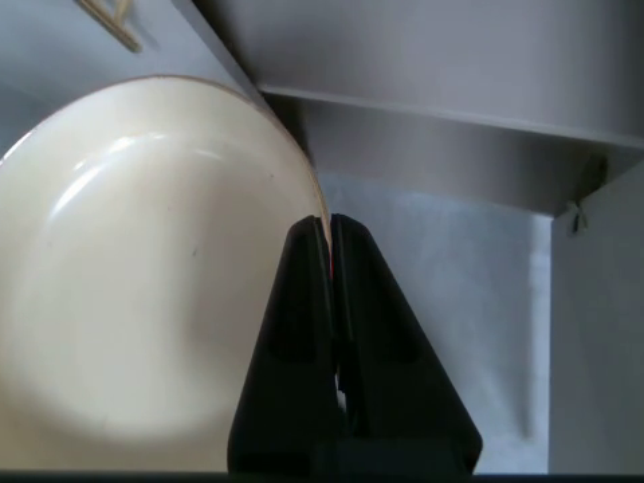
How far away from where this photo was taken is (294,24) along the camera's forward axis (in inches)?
18.46

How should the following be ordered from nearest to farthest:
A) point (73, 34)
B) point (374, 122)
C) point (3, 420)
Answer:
point (3, 420)
point (73, 34)
point (374, 122)

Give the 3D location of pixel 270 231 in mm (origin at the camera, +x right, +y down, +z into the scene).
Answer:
(-18, -3, 150)

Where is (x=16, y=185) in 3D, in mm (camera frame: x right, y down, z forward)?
(-113, -21, 155)

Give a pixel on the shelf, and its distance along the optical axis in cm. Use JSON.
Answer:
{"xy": [456, 114], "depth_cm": 42.6}

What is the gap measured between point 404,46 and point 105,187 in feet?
1.201

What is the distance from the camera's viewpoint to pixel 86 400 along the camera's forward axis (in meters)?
0.149

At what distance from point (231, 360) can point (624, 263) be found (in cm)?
38.6

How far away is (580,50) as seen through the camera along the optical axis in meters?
0.406

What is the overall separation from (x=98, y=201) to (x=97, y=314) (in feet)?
0.143

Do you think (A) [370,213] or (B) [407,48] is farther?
(A) [370,213]

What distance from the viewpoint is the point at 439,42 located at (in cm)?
43.6

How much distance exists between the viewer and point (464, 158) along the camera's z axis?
685 millimetres

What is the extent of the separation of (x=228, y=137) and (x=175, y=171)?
0.086ft

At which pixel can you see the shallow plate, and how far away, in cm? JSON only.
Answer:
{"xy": [122, 269], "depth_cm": 16.2}

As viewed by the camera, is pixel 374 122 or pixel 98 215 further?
pixel 374 122

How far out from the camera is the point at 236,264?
0.153 meters

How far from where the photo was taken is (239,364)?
5.76 inches

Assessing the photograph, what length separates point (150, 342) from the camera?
155 millimetres
